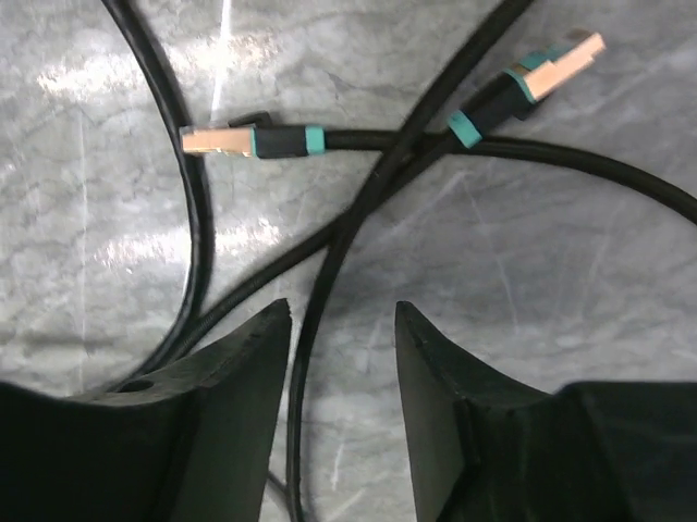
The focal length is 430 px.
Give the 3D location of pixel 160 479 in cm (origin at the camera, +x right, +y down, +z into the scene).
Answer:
(-2.6, 2.9, 5.7)

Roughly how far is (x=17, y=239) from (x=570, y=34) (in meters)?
0.200

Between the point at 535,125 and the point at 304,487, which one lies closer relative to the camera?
the point at 535,125

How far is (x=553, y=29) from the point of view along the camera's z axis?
0.126m

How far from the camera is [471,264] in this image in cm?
15.6

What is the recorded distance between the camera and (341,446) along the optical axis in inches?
7.60

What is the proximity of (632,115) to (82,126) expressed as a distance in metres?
0.178

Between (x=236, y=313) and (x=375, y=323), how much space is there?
54 millimetres

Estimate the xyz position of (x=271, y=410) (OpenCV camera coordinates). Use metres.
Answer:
(-0.022, 0.040, 0.111)

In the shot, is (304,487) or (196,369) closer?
(196,369)

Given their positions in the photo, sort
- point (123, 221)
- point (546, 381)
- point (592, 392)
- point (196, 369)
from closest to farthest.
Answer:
point (592, 392) < point (196, 369) < point (123, 221) < point (546, 381)

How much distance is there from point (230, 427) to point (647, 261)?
15.3 centimetres

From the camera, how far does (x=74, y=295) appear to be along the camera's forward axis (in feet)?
0.544

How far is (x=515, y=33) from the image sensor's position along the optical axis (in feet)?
0.414

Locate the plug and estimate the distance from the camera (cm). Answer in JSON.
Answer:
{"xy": [218, 140], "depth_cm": 12.8}

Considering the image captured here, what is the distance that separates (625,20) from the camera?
0.124 m

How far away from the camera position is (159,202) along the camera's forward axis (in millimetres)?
150

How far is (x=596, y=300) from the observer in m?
0.161

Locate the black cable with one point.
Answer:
(359, 207)
